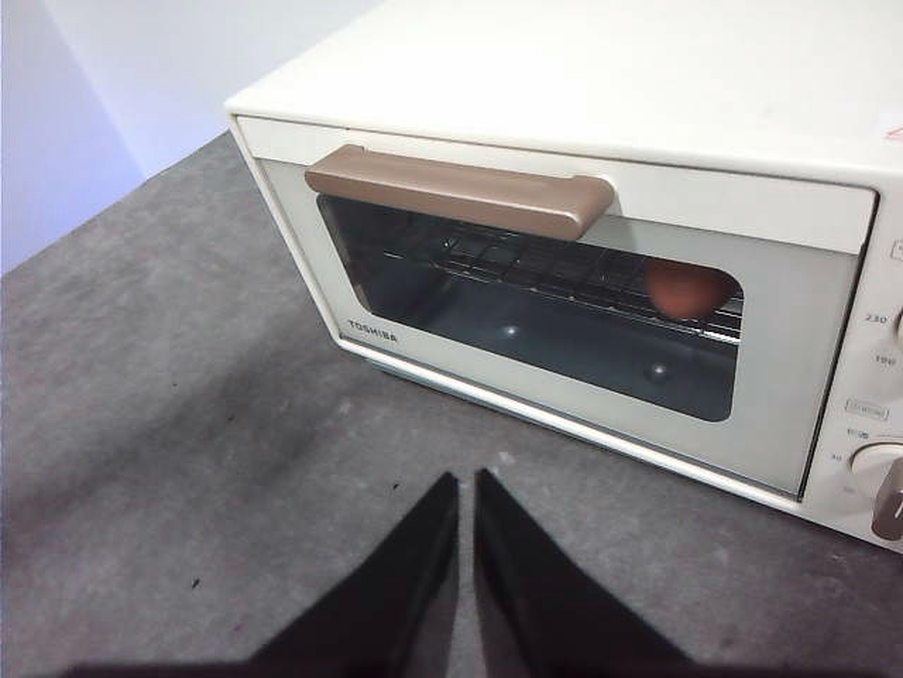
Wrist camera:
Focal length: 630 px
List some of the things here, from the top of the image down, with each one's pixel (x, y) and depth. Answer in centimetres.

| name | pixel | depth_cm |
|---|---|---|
| white toaster oven | [668, 235] | 22.9 |
| reddish brown round object | [692, 295] | 25.3 |

